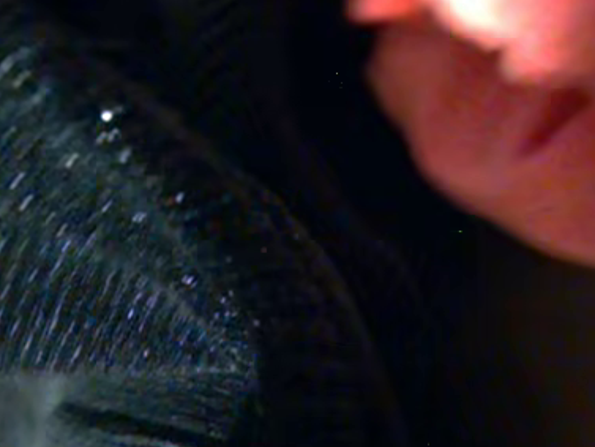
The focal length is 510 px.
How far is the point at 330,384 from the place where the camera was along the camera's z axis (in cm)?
6.8

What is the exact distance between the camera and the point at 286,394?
68 millimetres

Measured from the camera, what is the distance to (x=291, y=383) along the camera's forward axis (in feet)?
0.23

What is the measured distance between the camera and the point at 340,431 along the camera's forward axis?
0.219ft

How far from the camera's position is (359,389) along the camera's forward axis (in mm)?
68

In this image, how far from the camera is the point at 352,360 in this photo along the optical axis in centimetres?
6.9
